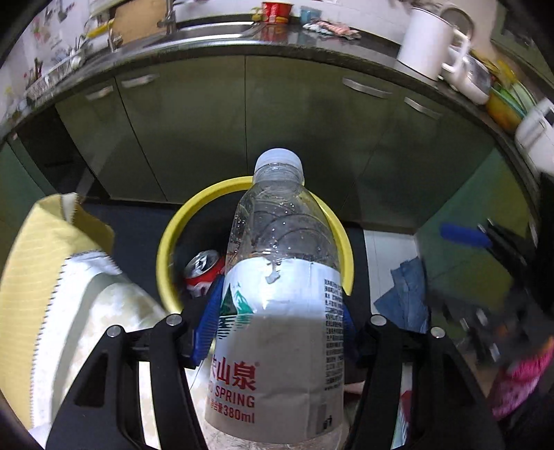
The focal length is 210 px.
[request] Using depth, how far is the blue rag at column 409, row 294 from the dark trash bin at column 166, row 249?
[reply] approximately 105.6 cm
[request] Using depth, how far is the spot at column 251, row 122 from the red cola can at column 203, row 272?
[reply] approximately 47.3 cm
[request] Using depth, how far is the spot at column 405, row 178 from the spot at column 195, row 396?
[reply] approximately 85.9 cm
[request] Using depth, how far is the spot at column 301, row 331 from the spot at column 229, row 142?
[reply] approximately 66.5 cm
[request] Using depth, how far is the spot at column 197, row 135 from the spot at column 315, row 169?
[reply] approximately 41.3 cm
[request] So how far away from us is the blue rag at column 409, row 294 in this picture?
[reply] approximately 86.2 cm
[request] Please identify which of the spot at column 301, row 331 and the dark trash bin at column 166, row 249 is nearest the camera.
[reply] the spot at column 301, row 331
